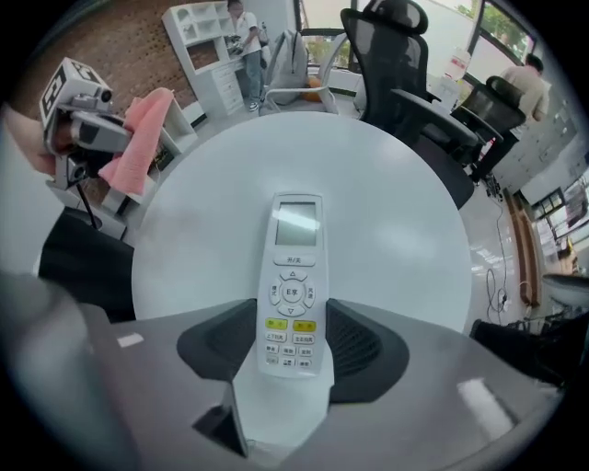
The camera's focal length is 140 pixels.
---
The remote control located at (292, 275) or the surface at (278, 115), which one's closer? the remote control located at (292, 275)
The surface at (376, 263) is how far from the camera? 5.3 inches
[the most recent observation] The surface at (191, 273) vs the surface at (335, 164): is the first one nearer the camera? yes
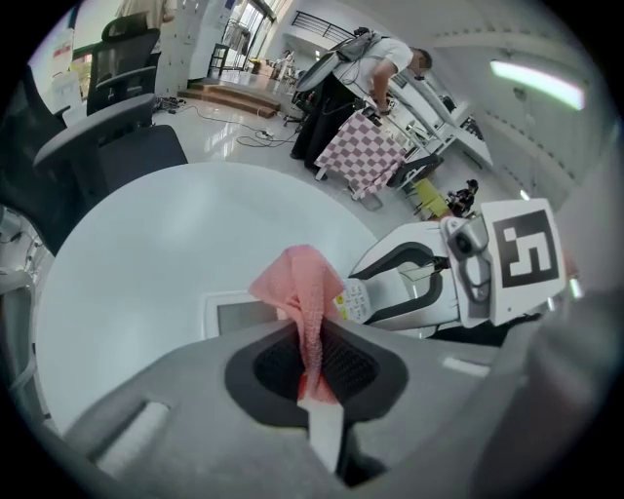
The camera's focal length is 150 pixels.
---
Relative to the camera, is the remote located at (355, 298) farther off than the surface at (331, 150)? no
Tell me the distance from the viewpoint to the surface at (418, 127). 81.6 inches
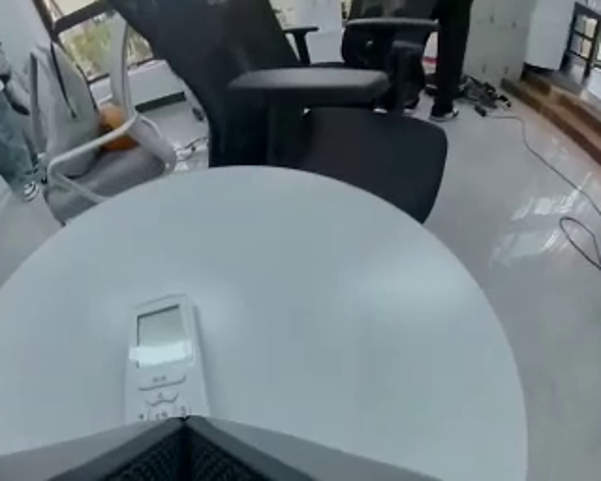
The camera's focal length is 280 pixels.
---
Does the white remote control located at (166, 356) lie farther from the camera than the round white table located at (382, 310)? no
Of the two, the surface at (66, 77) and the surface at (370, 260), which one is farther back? the surface at (66, 77)
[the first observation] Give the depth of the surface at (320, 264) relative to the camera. 4.4 inches
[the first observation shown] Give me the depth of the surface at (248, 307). 3.9 inches
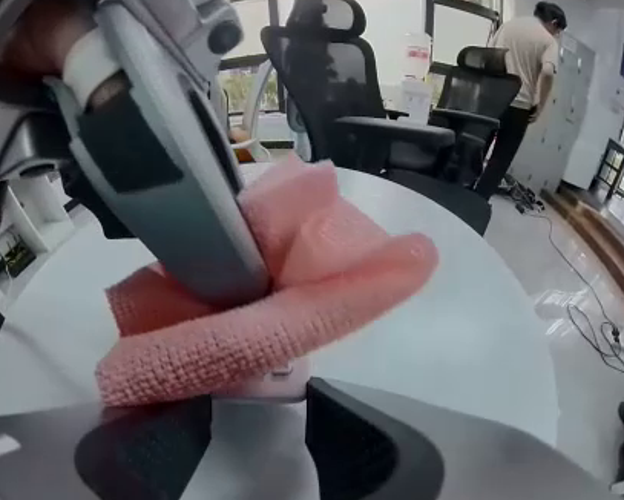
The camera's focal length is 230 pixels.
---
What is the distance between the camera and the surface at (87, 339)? 4.6 inches
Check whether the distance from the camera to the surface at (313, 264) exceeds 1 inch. yes
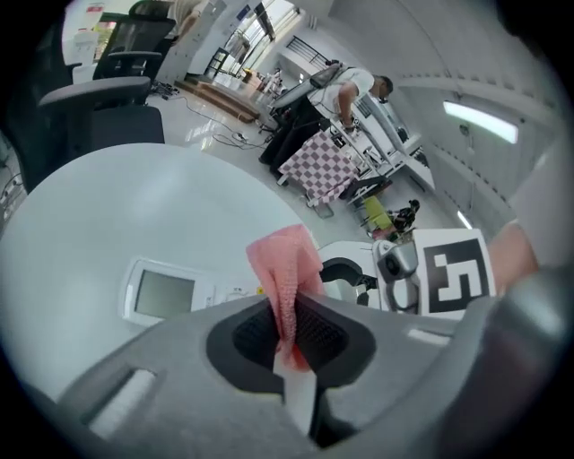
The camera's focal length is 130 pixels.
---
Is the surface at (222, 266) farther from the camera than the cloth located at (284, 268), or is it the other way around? the surface at (222, 266)
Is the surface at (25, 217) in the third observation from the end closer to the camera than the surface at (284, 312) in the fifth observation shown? no
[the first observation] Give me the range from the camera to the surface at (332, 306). 3.7 inches
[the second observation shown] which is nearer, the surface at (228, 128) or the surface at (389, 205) the surface at (228, 128)
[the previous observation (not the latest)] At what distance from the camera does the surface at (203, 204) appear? 2.5 inches
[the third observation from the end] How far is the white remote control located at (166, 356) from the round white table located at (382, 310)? 6.5 inches
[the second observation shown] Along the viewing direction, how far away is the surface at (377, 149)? 44.2 inches
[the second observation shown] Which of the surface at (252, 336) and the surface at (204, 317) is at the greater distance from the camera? the surface at (204, 317)
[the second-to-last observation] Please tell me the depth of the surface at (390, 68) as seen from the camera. 90.4 inches
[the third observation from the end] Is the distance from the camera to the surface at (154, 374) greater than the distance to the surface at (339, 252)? no
